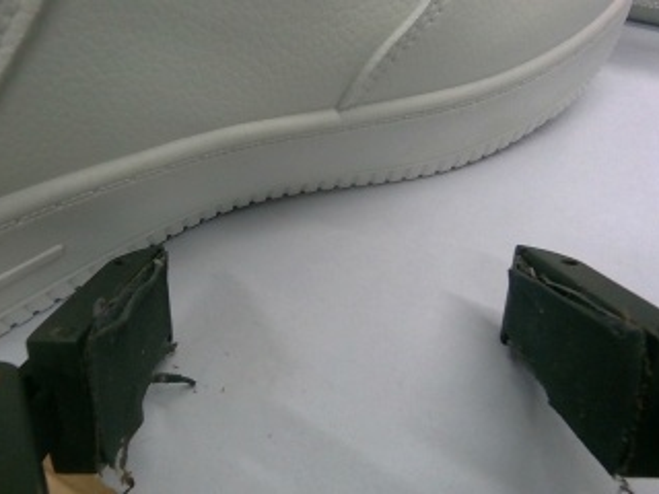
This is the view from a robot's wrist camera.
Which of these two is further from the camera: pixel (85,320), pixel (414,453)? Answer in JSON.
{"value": "pixel (414,453)"}
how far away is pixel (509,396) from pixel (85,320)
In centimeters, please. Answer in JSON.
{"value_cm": 8.4}
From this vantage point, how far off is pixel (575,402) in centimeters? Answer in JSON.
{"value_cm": 7.4}
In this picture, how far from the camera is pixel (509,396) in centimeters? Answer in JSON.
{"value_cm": 9.7}
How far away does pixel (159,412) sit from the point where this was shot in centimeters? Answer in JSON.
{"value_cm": 8.3}
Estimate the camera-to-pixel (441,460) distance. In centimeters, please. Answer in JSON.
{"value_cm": 8.9}
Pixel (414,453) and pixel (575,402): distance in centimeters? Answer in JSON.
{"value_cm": 3.1}
